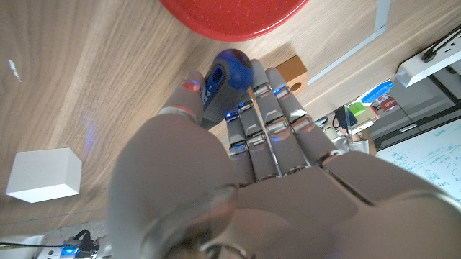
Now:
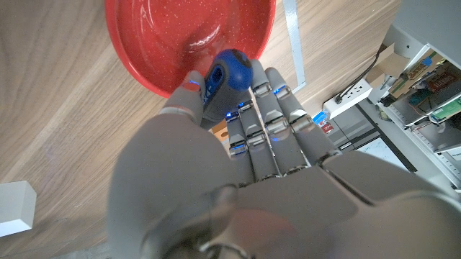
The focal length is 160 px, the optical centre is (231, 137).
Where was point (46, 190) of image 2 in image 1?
[89, 159]
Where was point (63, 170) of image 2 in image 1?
[100, 139]
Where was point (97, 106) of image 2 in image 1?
[119, 59]
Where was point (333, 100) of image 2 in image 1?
[418, 57]
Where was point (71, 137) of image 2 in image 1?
[99, 100]
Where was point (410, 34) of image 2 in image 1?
out of view
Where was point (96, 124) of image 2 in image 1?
[122, 84]
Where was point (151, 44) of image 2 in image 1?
out of view
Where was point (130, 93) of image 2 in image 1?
[154, 40]
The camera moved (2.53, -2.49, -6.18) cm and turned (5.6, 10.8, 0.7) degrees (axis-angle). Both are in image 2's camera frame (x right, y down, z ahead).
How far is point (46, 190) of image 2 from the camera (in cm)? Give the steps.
Same point in image 1: (89, 159)
Lens distortion: small
Corrected for the turn = (89, 159) rotated by (-5.6, -10.8, -0.7) degrees = (19, 185)
Disparity in x = 19 - 46 = -27 px
Pixels from centre = 19 - 231 = -212 px
Depth = (focal length · move right - pixels from centre · move ahead) / disparity = (160 · 2.53 - (-212) · (-6.18)) / (-27) = (404.8 - 1310.16) / (-27) = -905.36 / (-27) = 33.5 cm
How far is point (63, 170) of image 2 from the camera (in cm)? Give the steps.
Same point in image 1: (100, 139)
Lens distortion: small
Corrected for the turn = (100, 139) rotated by (-5.6, -10.8, -0.7) degrees = (38, 159)
Disparity in x = 38 - 63 = -25 px
Pixels from centre = 38 - 231 = -193 px
Depth = (focal length · move right - pixels from centre · move ahead) / disparity = (160 · 2.53 - (-193) · (-6.18)) / (-25) = (404.8 - 1192.74) / (-25) = -787.94 / (-25) = 31.5 cm
